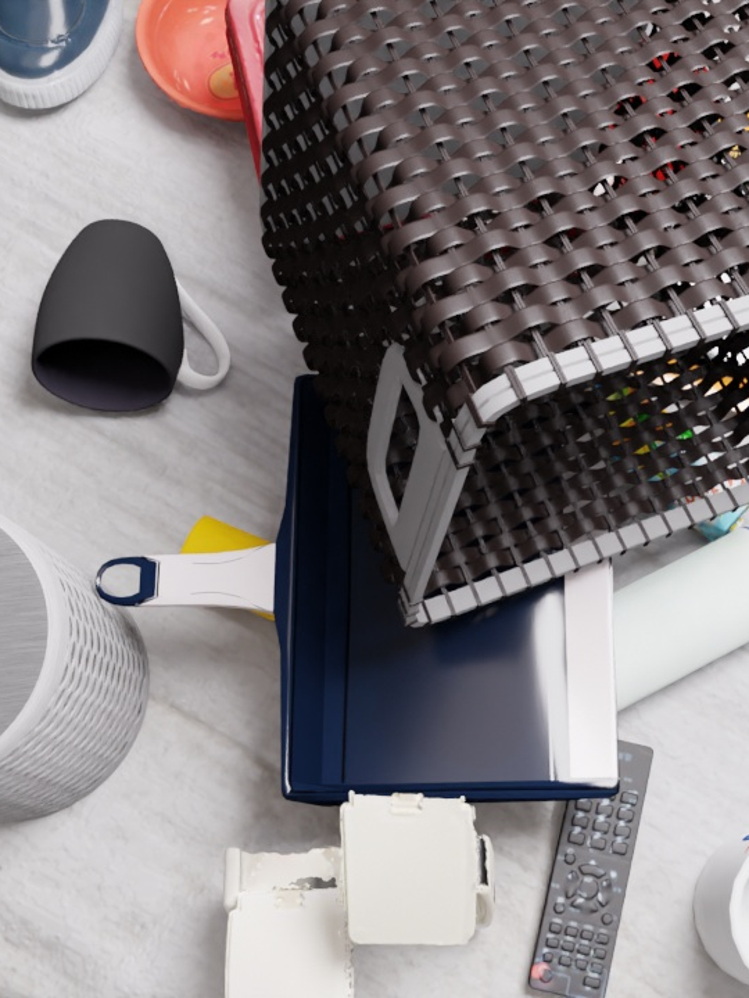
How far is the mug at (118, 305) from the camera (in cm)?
79.4
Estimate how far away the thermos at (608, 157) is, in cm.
84.0
